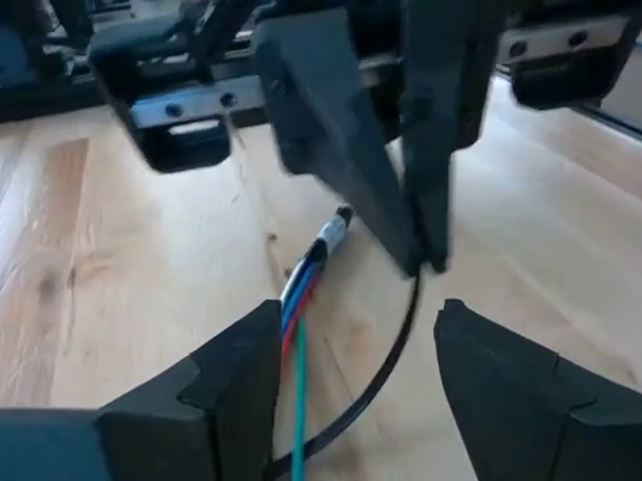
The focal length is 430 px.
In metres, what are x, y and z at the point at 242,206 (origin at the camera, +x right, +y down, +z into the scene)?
(-0.041, -0.018, 0.226)

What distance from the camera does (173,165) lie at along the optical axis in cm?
17.7

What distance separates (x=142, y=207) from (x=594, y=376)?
21.7 centimetres

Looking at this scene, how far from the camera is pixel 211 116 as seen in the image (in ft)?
0.517

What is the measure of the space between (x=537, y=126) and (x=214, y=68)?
219 millimetres

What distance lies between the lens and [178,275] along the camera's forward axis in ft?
0.611

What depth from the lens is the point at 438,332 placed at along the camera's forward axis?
4.07 inches

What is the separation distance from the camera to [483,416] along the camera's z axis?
8.0 cm

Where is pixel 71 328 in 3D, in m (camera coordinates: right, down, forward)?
(-0.097, 0.034, 0.166)

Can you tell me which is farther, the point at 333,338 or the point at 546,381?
the point at 333,338

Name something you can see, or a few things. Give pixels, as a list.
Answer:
- thin black zip tie (385, 370)

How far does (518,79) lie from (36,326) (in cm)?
21.3

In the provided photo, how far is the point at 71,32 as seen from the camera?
351mm

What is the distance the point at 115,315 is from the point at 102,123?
213 millimetres

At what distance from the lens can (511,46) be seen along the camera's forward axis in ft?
0.479

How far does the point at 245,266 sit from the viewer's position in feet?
0.618

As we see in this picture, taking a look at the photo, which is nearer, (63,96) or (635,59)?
(63,96)

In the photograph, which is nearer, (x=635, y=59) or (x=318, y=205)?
(x=318, y=205)
